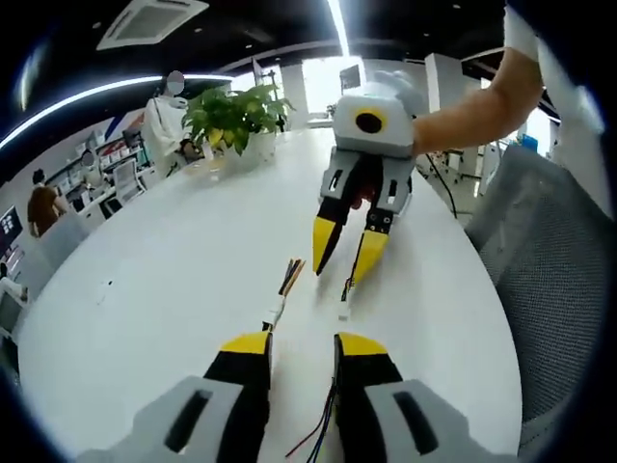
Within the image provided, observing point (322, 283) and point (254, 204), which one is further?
point (254, 204)

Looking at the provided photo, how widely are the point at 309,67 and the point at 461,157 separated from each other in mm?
4104

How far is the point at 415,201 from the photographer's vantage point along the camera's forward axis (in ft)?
1.128

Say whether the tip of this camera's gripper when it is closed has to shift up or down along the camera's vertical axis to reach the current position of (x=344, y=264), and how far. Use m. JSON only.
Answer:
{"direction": "up", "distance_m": 0.022}

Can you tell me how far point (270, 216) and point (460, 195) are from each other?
2.802 metres

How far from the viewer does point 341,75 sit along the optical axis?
221.6 cm

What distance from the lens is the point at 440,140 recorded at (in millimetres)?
211

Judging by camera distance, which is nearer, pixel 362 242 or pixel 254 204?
pixel 362 242

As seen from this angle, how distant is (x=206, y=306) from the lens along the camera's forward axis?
20.1 centimetres

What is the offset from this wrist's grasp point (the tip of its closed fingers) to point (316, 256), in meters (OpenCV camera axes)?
(0.011, -0.036, 0.053)

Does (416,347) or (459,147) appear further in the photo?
(459,147)

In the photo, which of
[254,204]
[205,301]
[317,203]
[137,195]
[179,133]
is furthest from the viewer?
[137,195]

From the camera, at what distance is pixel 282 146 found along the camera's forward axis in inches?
39.18

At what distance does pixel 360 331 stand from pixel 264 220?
24.2 centimetres

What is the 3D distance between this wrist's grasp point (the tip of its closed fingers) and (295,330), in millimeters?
56

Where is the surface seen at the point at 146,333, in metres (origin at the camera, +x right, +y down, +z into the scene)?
(-0.191, 0.110, 0.166)

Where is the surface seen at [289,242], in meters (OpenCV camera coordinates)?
(-0.024, 0.004, 0.280)

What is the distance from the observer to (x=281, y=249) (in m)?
0.272

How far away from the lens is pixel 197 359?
5.78 inches

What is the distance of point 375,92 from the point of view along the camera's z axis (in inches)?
5.27

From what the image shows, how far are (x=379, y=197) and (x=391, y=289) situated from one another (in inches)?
3.73

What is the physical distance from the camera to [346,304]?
0.188 m

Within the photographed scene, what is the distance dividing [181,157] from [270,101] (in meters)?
0.892

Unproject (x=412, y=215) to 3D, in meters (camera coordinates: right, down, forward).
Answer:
(0.174, -0.040, 0.304)

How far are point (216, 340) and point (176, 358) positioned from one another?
5.0 centimetres

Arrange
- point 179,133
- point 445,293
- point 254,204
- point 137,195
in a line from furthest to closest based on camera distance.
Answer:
point 137,195 → point 179,133 → point 254,204 → point 445,293

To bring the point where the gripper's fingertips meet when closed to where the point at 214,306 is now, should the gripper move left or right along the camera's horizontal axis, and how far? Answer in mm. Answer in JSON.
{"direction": "left", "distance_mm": 99}
